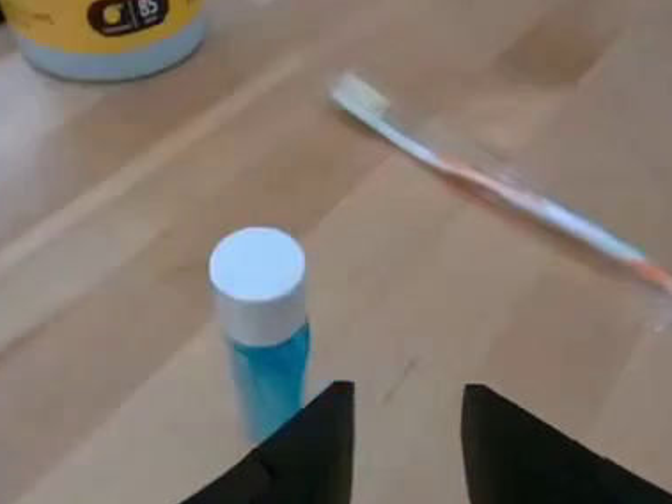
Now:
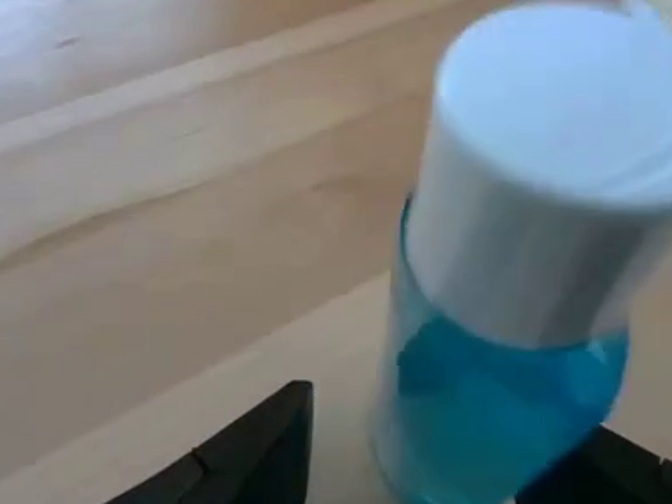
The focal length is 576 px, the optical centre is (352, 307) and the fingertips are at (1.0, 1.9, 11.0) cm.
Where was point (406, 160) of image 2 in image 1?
[208, 249]
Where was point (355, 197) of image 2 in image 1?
[182, 279]
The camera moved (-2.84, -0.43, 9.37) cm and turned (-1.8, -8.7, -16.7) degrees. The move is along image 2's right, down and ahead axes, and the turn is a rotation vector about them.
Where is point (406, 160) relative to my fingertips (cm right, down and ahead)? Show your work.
Match in image 1: (208, 249)
Lens distortion: small
With the camera's turn undone = (208, 249) rotated by (1.8, 8.7, 16.7) degrees = (321, 207)
Disparity in x = 321 - 406 = -85 px
Pixels from centre = 321 - 352 = -31 px
Depth = (focal length × move right - pixels from centre × move ahead) / disparity = (576 × (-2.84) - (-31) × 9.37) / (-85) = (-1635.84 - (-290.47)) / (-85) = -1345.37 / (-85) = 15.8 cm
Right of the camera = (x - centre x) × depth / focal length = (406 - 352) × 15.8 / 576 = 1.5 cm
Down from the camera = (y - centre y) × depth / focal length = (160 - 307) × 15.8 / 576 = -4.0 cm
Offset = (right, down, depth) - fingertips = (1.5, -4.0, 15.8) - (1.0, 1.9, 11.0) = (0.5, -5.9, 4.8) cm
Between the fingers? no
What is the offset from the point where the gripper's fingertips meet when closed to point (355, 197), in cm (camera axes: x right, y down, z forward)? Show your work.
Match in image 1: (182, 279)
Lens distortion: small
With the camera's turn undone = (182, 279) rotated by (1.8, 8.7, 16.7) degrees = (289, 228)
Disparity in x = 289 - 355 = -66 px
Pixels from centre = 289 - 352 = -63 px
Depth = (focal length × move right - pixels from centre × move ahead) / disparity = (576 × (-2.84) - (-63) × 9.37) / (-66) = (-1635.84 - (-590.31)) / (-66) = -1045.53 / (-66) = 15.8 cm
Right of the camera = (x - centre x) × depth / focal length = (355 - 352) × 15.8 / 576 = 0.1 cm
Down from the camera = (y - centre y) × depth / focal length = (197 - 307) × 15.8 / 576 = -3.0 cm
Offset = (right, down, depth) - fingertips = (0.1, -3.0, 15.8) - (1.0, 1.9, 11.0) = (-0.9, -4.9, 4.8) cm
Between the fingers? no
